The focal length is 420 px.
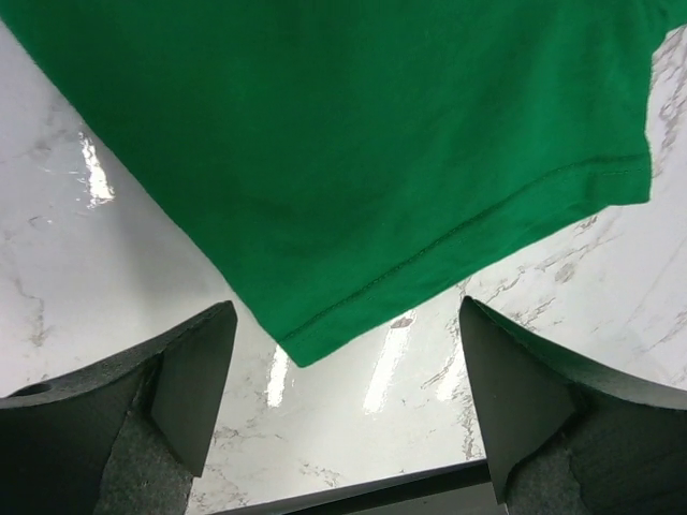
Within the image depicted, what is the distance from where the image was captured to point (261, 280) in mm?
160

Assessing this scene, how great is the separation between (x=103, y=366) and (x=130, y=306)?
2.62 inches

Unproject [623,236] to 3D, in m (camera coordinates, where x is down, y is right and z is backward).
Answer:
(-0.012, 0.143, -0.218)

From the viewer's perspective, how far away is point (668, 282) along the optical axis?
25.7cm

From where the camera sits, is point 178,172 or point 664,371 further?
point 664,371

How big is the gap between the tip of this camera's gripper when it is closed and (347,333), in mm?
43

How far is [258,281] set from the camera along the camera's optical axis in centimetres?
16.0

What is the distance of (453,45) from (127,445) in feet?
0.456

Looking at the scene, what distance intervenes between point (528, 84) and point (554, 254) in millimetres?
94

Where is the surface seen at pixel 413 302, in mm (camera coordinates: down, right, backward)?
(19, 29, -190)

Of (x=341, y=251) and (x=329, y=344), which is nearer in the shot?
(x=341, y=251)

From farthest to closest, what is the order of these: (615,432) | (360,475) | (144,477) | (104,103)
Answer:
(360,475) → (104,103) → (144,477) → (615,432)

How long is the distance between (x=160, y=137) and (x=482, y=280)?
5.93 inches

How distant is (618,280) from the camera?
239 mm

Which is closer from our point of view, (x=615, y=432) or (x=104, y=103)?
(x=615, y=432)

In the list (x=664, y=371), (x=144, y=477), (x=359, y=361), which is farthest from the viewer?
(x=664, y=371)

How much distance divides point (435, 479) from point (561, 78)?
0.277m

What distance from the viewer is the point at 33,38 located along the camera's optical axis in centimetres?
10.1

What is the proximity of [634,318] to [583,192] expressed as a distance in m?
0.137

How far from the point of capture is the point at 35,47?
10.2cm

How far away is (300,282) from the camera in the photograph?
6.53 inches

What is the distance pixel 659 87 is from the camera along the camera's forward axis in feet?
0.562

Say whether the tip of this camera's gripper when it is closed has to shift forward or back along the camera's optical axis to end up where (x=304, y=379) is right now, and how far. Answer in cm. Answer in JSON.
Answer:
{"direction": "forward", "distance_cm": 5.2}

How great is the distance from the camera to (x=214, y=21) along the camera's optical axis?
110 mm

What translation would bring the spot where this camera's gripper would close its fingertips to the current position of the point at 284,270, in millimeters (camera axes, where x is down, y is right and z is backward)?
(-14, -23, -11)

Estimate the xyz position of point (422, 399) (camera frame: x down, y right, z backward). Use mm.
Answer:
(81, 42, -242)

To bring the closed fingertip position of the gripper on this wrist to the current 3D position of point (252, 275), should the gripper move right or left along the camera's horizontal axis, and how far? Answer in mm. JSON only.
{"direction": "left", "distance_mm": 34}
